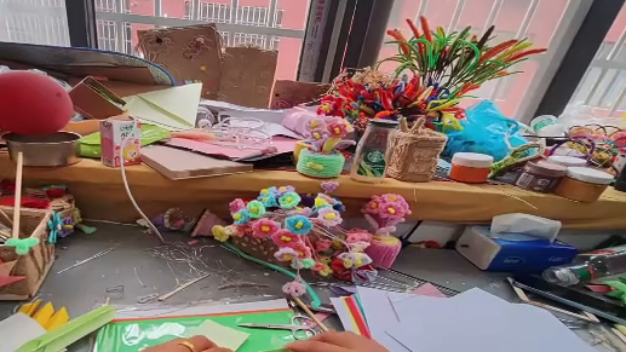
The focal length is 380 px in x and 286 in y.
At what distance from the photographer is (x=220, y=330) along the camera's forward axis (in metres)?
0.367

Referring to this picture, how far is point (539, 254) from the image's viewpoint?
25.28 inches

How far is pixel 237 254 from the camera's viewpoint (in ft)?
1.781

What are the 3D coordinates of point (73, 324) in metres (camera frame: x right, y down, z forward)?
(-0.226, 0.187, 0.320)

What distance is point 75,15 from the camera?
3.161 feet

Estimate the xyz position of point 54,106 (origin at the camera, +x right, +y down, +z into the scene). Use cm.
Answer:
(-36.4, -13.0, 50.9)

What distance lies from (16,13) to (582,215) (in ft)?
4.811

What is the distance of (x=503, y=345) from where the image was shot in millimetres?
433

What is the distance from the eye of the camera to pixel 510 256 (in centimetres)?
63.3

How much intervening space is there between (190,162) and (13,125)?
256 mm

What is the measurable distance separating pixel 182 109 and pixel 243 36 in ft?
1.527

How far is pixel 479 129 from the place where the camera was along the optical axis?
0.811 metres

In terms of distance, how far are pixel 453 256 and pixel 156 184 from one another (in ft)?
1.724

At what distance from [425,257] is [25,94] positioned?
27.17 inches

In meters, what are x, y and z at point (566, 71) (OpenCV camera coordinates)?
(0.718, -0.396, 1.264)

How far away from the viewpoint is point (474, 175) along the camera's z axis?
68.8cm

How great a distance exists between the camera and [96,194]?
56.2 cm

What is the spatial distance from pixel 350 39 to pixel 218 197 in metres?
0.814
